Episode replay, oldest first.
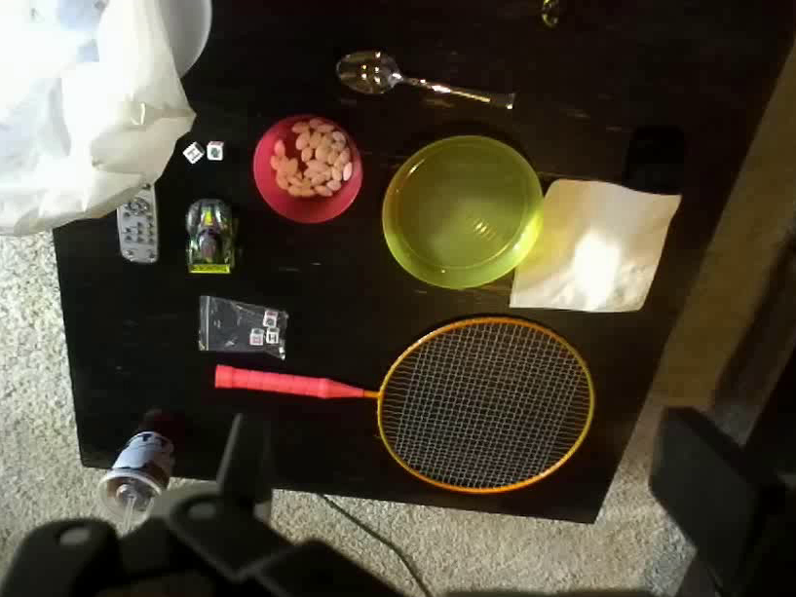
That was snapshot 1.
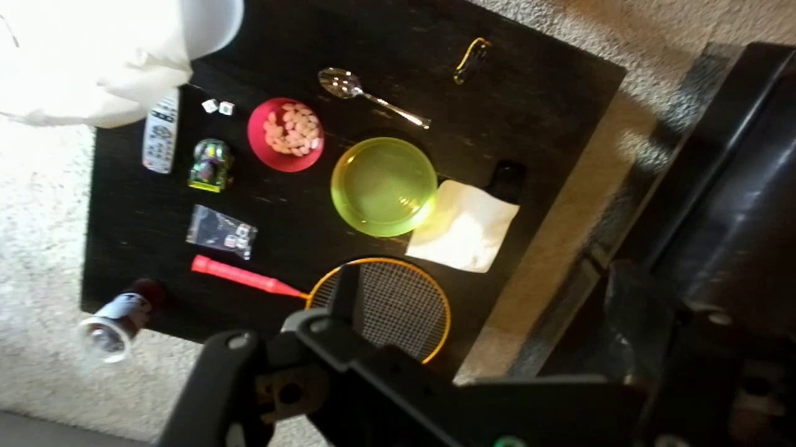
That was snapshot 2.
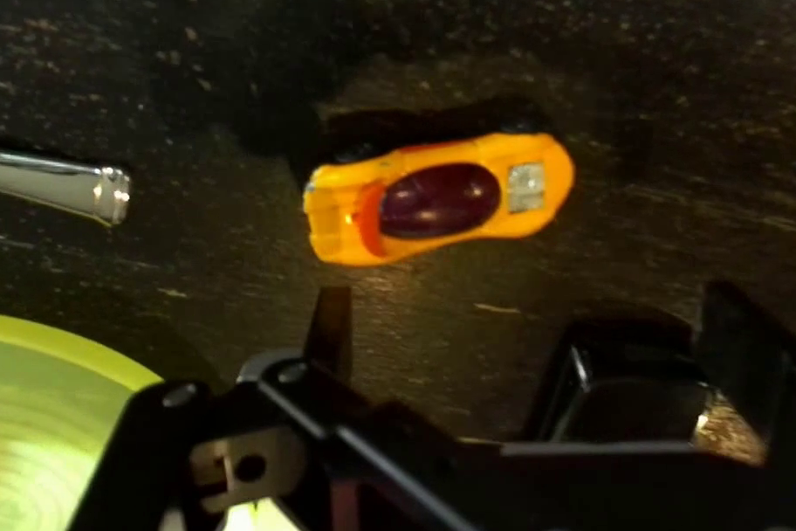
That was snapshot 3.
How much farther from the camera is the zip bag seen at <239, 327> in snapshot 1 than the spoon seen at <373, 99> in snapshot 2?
19.0 cm
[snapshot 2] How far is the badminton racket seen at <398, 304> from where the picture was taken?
94.3 cm
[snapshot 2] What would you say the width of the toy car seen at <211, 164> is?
6.0 cm
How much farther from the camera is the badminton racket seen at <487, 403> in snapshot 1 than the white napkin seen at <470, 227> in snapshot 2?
14.4 cm
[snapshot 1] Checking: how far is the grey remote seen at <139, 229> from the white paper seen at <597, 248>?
55.6 cm
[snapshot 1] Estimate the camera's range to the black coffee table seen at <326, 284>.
91.0 cm
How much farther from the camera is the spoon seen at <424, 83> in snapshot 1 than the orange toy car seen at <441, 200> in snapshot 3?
60.9 cm
